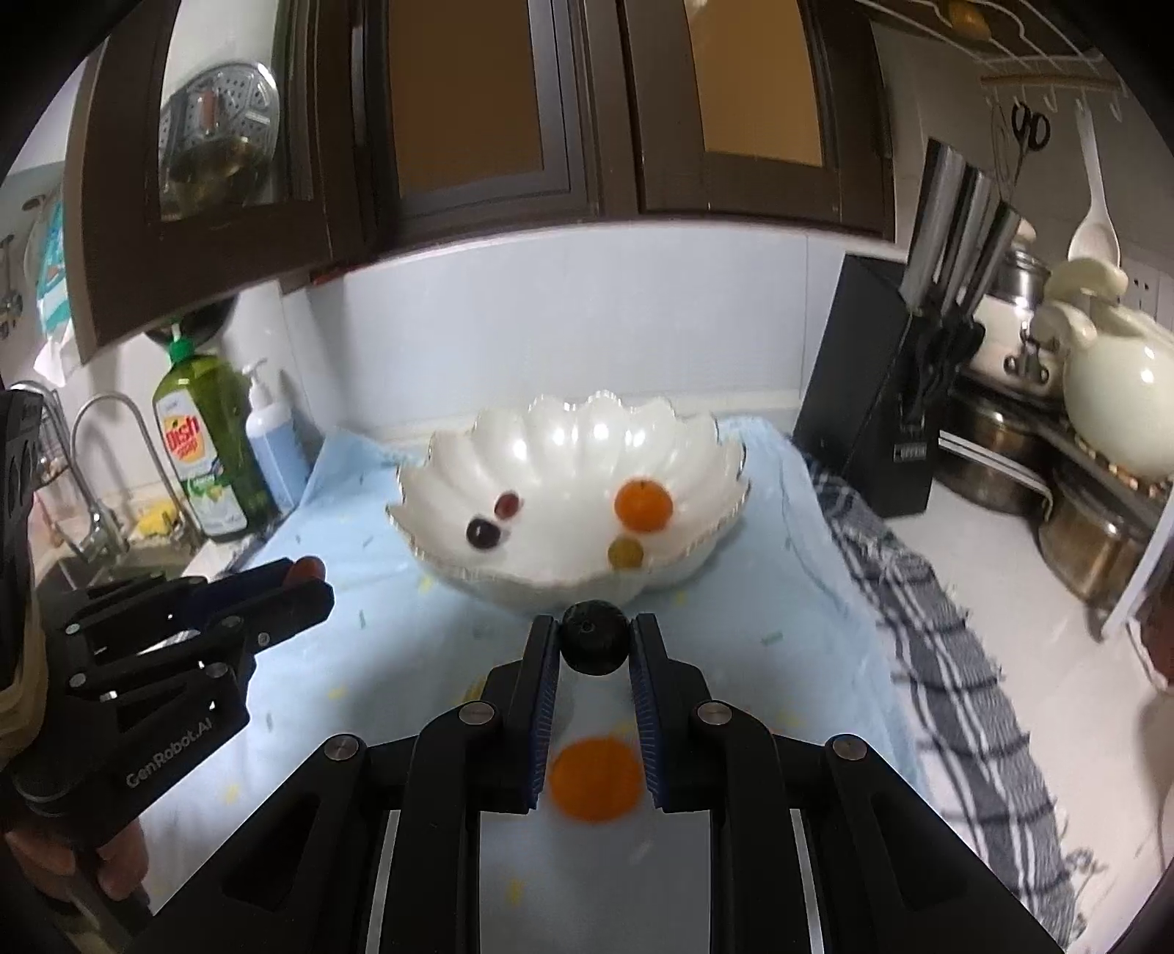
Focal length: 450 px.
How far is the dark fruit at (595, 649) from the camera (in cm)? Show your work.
Real span ≈ 2.2 cm
Edge pixels: (595, 600), (595, 676)
Span in the image = 676 − 600 = 76 px
Depth = focal length × real span ÷ span in the image = 450 × 2.2 ÷ 76 = 13.0 cm
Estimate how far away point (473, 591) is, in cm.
28.3
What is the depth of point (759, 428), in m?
0.446
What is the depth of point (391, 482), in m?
0.475
